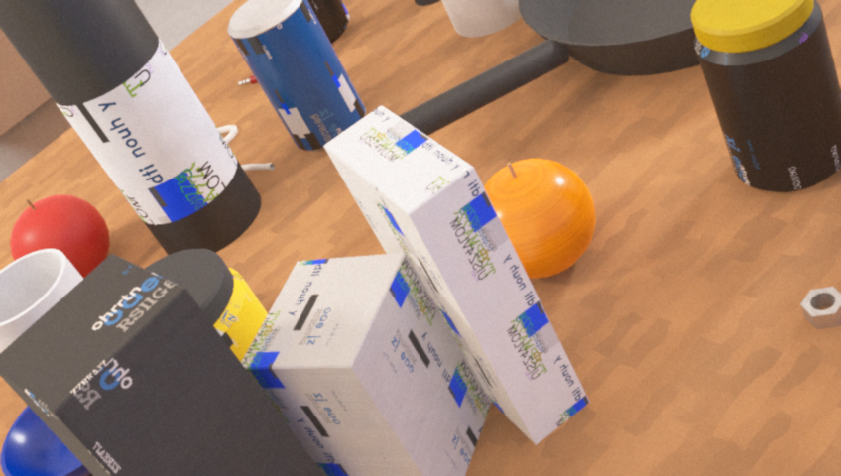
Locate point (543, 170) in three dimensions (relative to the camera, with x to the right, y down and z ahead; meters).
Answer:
(0.073, -0.040, 0.677)

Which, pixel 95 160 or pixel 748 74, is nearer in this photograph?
pixel 748 74

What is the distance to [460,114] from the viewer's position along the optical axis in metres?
0.797

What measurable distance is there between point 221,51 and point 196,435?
2.364ft

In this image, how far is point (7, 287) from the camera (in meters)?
0.845

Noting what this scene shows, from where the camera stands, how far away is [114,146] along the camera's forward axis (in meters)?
0.826

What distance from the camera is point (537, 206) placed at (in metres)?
0.662

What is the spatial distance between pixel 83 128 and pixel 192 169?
83mm

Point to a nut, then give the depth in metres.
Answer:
(819, 301), 0.596 metres

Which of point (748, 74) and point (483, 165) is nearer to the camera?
point (748, 74)

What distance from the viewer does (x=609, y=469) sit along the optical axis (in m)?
0.577

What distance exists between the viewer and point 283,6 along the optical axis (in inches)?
34.36

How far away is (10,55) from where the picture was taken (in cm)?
321.4

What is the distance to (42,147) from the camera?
10.104 feet

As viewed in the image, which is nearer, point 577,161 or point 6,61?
point 577,161

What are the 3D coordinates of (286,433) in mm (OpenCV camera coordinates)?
(-65, 95, 556)

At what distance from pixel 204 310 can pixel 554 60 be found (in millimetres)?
331

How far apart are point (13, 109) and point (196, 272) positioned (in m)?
2.817
